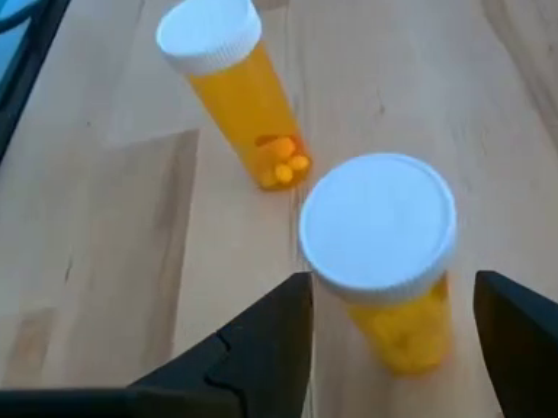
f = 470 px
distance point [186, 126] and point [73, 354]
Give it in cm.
9.2
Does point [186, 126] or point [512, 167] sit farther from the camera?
point [186, 126]
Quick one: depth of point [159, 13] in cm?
25.4
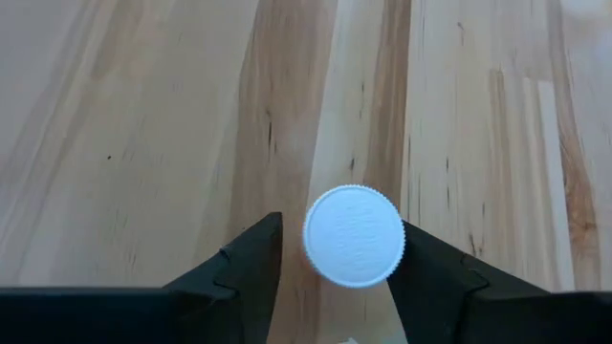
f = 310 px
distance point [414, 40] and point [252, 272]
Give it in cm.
17.4
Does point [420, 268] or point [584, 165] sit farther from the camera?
point [584, 165]
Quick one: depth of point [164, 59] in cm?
16.4
